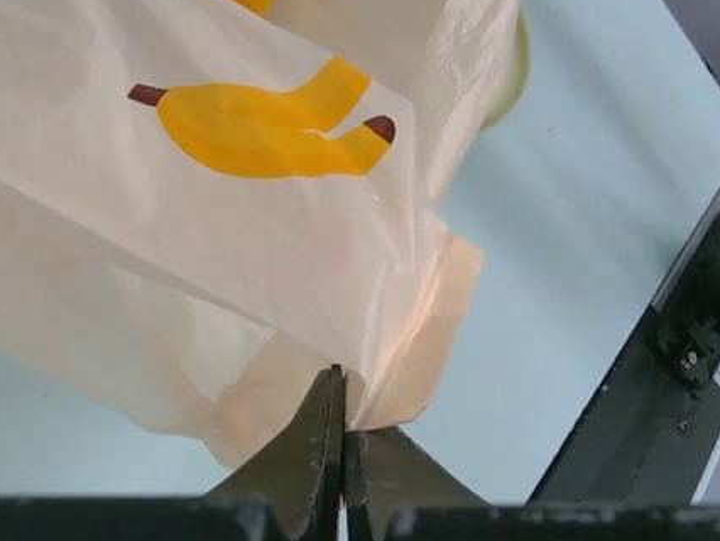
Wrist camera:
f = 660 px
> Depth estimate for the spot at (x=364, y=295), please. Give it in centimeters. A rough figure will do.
12
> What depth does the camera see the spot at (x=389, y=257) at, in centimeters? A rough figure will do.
12
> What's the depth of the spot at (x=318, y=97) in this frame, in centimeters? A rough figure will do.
13
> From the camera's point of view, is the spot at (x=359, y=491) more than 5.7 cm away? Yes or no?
yes
